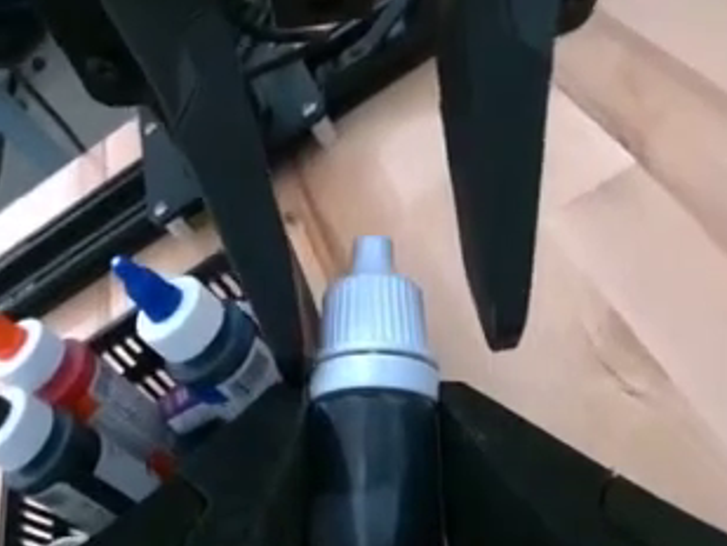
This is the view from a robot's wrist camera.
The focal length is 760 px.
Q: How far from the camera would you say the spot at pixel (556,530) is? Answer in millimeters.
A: Approx. 66 millimeters
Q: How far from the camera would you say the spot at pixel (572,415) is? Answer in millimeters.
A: Approx. 271 millimeters
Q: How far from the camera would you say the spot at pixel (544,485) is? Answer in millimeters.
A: Approx. 73 millimeters
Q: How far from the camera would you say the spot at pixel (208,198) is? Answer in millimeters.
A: Approx. 104 millimeters
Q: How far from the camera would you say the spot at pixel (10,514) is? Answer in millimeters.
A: Approx. 295 millimeters
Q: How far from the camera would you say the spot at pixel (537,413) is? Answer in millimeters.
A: Approx. 278 millimeters
